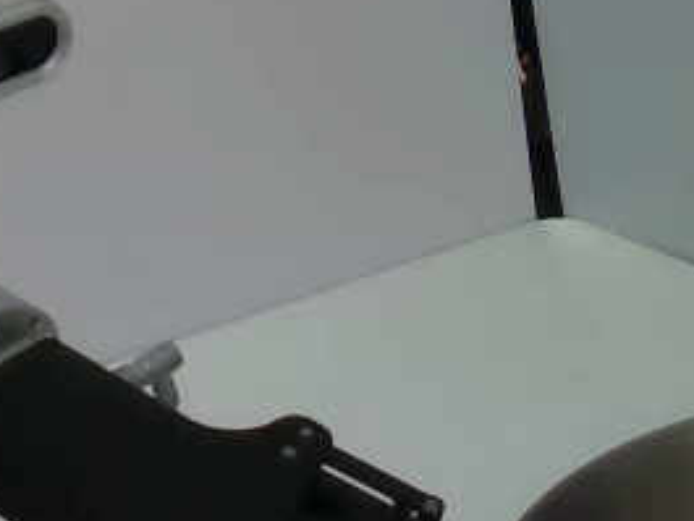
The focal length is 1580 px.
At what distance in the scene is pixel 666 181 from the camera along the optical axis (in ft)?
2.906

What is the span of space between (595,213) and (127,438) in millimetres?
591

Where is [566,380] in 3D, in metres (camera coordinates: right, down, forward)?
(0.108, 0.060, 0.775)

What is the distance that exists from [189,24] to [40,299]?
167mm

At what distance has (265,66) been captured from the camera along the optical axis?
892 mm

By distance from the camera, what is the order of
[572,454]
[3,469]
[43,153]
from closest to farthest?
1. [3,469]
2. [572,454]
3. [43,153]

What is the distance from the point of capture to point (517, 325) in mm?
853

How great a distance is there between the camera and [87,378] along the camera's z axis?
441mm

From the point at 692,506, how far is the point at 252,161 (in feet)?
1.443

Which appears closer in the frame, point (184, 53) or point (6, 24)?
point (6, 24)

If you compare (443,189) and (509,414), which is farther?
(443,189)

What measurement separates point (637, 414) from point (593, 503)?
233mm

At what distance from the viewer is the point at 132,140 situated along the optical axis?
870 millimetres

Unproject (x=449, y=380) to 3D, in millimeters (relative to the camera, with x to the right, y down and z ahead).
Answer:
(51, 61, 799)

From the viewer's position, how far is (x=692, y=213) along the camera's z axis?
0.872m

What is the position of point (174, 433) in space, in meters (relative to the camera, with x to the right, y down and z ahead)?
(-0.045, 0.046, 0.427)

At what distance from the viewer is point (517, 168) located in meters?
0.986

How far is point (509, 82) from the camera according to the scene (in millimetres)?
966

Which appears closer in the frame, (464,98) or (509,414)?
(509,414)

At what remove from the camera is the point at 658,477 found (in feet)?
1.701

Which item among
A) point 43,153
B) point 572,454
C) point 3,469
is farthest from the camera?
point 43,153

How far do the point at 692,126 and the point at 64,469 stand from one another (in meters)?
0.513

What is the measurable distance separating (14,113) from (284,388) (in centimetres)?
19.6
